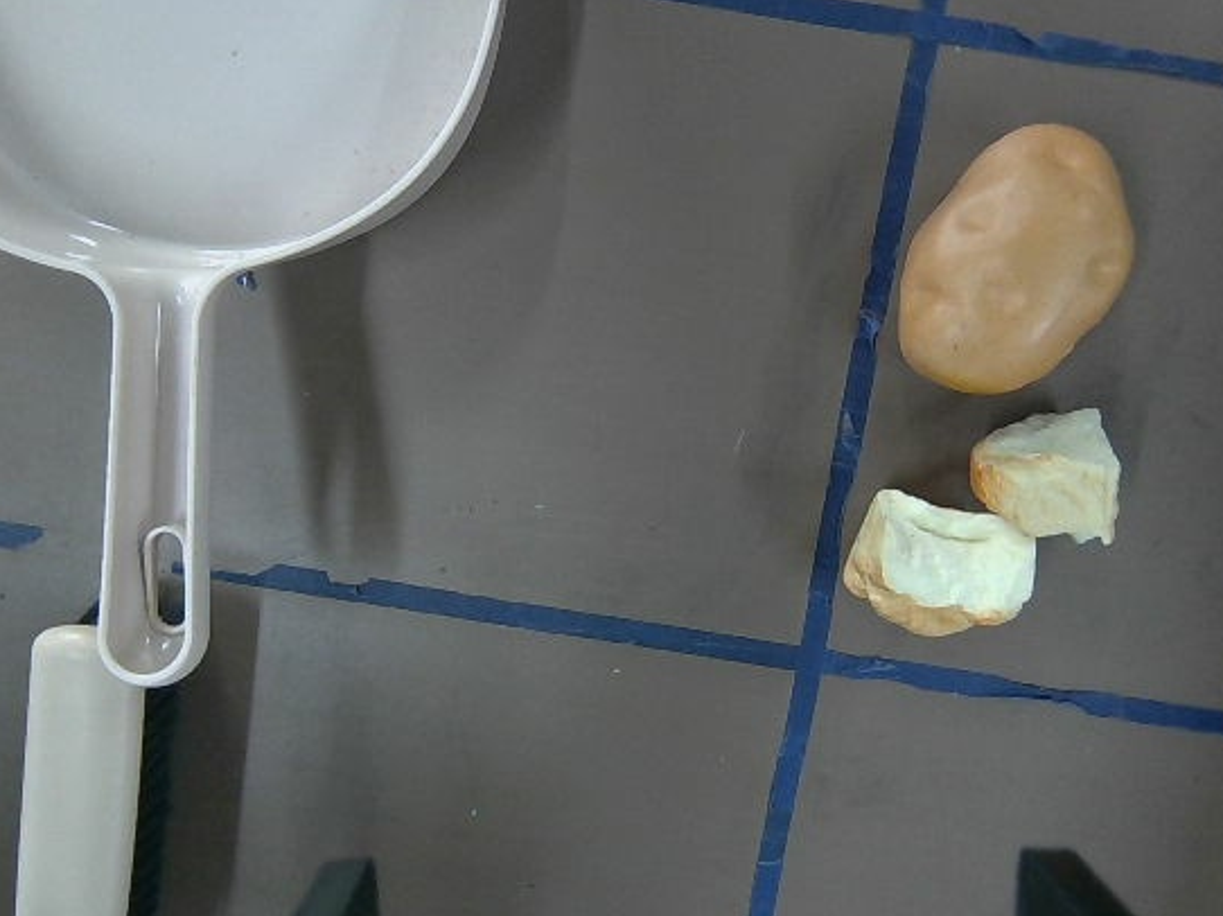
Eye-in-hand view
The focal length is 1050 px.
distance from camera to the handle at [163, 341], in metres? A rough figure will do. 0.32 m.
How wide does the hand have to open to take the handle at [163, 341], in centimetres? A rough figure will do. 3 cm.
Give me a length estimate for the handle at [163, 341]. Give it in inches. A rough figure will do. 5 in.
